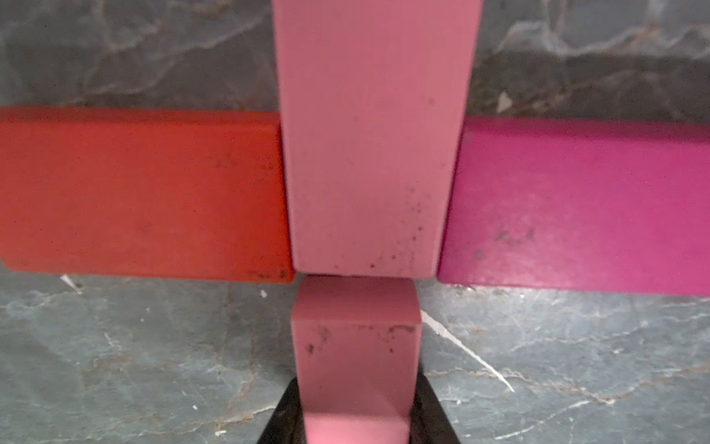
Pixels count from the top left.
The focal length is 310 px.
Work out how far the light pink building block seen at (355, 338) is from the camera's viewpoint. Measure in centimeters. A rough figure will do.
7 cm
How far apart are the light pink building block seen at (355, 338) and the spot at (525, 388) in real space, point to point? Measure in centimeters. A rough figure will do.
6 cm
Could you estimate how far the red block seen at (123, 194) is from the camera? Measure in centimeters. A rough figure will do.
6 cm
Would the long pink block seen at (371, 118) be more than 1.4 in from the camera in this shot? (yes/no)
yes
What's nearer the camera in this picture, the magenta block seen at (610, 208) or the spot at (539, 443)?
the magenta block seen at (610, 208)
